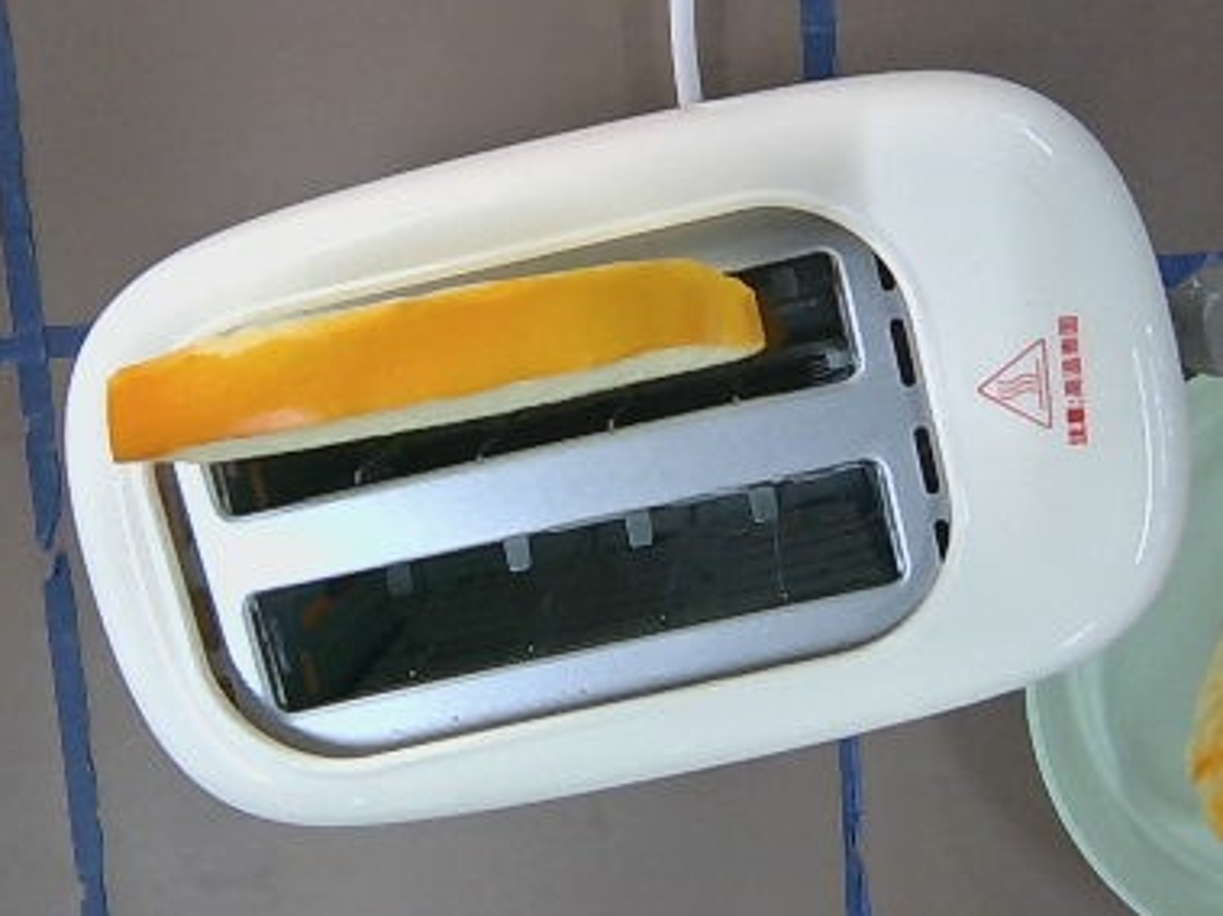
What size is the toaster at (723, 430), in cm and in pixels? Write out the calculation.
Physical size ≈ 21.9 cm
Opposite edges: (84, 570), (1172, 333)
Apparent size = √((1172 - 84)² + (570 - 333)²) = 1114 px
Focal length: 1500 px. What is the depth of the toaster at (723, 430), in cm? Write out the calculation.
Depth = focal length × physical size / apparent size = 1500 × 21.9 / 1114 = 29.5 cm
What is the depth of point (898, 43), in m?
0.44
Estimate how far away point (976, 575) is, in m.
0.29
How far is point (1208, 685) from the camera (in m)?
0.43
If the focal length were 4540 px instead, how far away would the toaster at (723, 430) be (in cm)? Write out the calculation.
Depth = focal length × physical size / apparent size = 4540 × 21.9 / 1114 = 89.3 cm
